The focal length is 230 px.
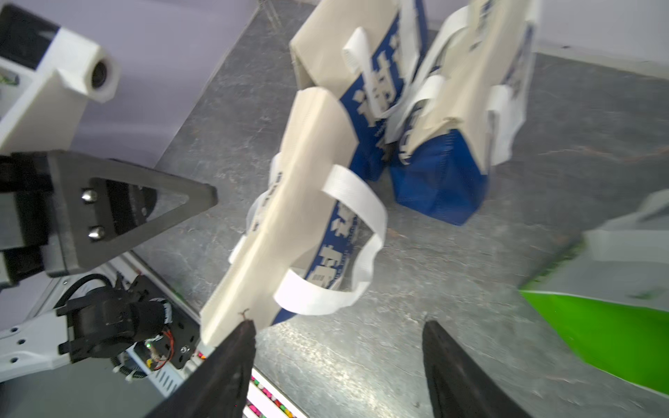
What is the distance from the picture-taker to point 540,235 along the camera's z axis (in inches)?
13.98

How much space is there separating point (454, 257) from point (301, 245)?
279 millimetres

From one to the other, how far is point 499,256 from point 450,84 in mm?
280

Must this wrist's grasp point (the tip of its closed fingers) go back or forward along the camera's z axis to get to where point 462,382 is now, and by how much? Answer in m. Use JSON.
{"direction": "back", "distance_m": 0.028}

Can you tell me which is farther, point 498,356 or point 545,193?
point 545,193

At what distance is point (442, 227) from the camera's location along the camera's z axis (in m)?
0.389

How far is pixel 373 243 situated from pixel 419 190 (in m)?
0.135

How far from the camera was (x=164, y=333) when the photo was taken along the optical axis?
43.6 cm

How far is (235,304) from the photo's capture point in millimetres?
166

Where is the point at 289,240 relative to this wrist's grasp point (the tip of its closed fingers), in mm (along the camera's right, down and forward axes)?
(-39, -23, 94)

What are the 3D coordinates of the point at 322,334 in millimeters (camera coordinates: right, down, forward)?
(-23, 202, 387)

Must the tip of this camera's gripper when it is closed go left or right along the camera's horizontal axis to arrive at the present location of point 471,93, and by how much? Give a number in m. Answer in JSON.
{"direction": "right", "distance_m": 0.096}

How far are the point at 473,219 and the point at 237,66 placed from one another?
63.5 cm

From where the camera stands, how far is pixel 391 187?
16.78 inches

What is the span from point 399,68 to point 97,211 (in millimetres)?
331

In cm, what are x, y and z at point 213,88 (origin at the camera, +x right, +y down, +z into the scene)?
(-31.8, -27.6, 60.4)

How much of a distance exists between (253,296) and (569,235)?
0.443m

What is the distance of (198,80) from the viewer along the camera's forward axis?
1.984 ft

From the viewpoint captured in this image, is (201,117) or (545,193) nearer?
(545,193)

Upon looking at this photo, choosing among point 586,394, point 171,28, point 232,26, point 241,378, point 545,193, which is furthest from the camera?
point 232,26

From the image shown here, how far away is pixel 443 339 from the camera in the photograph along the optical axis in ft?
0.267

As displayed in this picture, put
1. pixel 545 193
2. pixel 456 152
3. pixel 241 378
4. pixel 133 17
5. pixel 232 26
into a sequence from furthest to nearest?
pixel 232 26 → pixel 133 17 → pixel 545 193 → pixel 456 152 → pixel 241 378

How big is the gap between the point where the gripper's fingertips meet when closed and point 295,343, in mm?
348

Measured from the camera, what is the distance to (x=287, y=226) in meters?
0.184

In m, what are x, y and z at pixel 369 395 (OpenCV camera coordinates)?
(0.050, 0.268, 0.349)

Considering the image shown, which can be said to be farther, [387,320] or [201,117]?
[201,117]

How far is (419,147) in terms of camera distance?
10.41 inches
